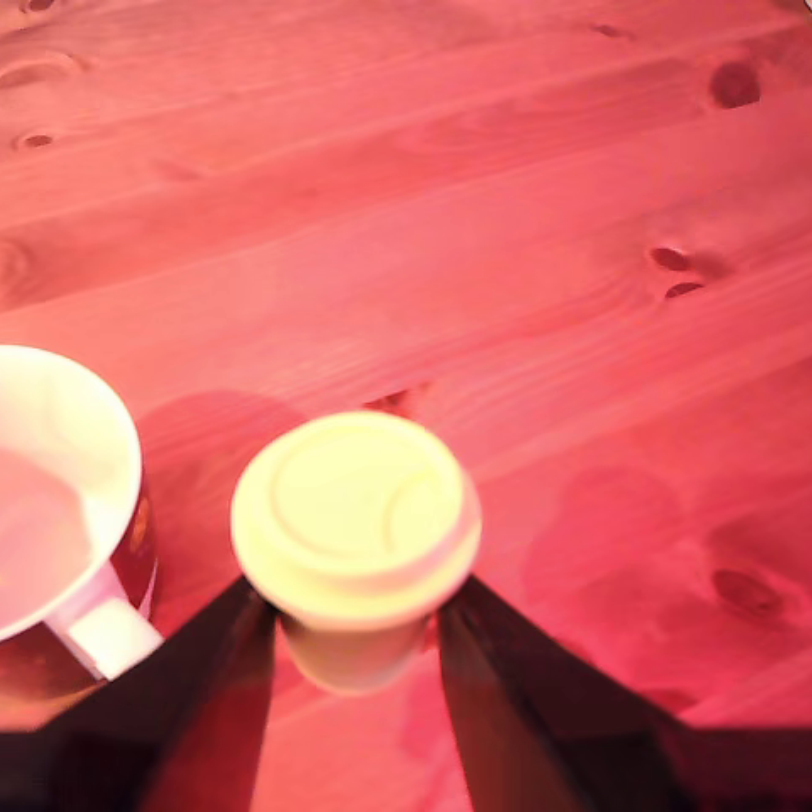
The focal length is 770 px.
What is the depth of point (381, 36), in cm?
41.1
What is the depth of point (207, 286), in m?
0.32
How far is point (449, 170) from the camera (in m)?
0.36
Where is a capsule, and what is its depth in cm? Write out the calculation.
Location: (357, 518)
Edges: (268, 598), (471, 483)
Span in the image = √((471 - 268)² + (598 - 483)²) = 233 px
True span ≈ 3.0 cm
Depth = focal length · true span / span in the image = 770 · 3.0 / 233 = 9.9 cm
